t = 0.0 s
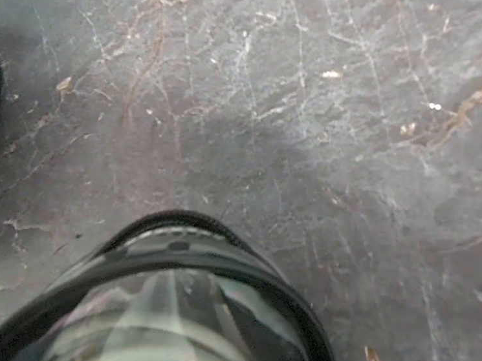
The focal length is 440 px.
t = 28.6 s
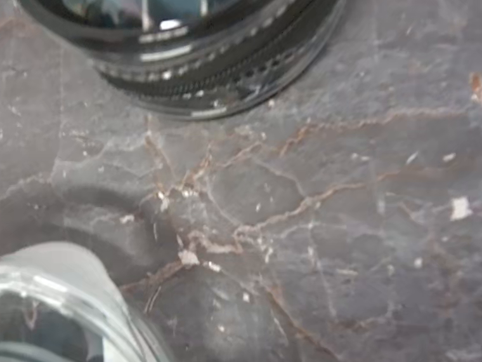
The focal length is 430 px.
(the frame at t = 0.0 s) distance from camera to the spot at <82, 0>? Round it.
Around 16 cm.

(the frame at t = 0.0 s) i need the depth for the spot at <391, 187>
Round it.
Around 10 cm.

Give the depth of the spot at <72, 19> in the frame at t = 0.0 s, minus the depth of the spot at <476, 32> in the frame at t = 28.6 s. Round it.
5 cm.

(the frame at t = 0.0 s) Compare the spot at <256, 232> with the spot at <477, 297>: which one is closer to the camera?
The spot at <477, 297>.

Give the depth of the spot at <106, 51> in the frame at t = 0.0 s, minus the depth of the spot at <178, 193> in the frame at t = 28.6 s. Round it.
4 cm.

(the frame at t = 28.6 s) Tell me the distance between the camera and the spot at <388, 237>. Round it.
Around 10 cm.

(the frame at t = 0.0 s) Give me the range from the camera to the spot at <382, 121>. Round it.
Around 10 cm.

